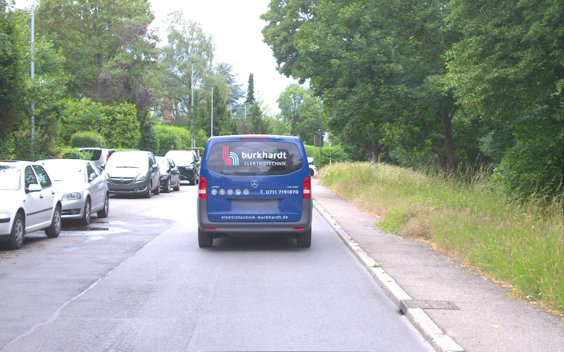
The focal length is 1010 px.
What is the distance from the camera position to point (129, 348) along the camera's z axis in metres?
7.90

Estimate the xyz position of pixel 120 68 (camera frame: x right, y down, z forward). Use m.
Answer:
(-9.91, -6.43, 62.62)

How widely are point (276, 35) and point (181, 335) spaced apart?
69.5m

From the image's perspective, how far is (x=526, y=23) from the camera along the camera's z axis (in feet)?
64.5

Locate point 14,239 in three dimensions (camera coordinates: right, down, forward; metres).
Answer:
(-4.21, 1.06, 15.98)

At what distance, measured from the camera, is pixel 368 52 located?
3403 cm

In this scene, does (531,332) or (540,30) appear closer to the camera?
(531,332)

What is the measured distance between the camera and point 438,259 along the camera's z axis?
14.5m

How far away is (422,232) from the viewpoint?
60.4 ft

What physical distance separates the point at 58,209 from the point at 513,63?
9042 millimetres

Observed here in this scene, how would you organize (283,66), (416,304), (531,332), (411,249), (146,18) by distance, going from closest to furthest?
(531,332)
(416,304)
(411,249)
(146,18)
(283,66)

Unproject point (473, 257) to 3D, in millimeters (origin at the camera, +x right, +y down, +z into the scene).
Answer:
(2751, 1196, 14289)

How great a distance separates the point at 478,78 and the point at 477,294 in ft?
30.4

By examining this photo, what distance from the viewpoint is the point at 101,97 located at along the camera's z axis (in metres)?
62.9

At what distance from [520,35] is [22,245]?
994 centimetres

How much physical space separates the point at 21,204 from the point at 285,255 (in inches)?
170

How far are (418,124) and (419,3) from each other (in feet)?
16.9

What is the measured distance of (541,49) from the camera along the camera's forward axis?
1870 cm

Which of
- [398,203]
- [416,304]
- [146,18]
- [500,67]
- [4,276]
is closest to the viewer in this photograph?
[416,304]

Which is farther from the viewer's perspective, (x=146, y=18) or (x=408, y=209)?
(x=146, y=18)

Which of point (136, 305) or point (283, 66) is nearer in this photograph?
point (136, 305)

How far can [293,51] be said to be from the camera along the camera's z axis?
77005 mm

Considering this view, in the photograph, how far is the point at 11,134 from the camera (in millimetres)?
26658
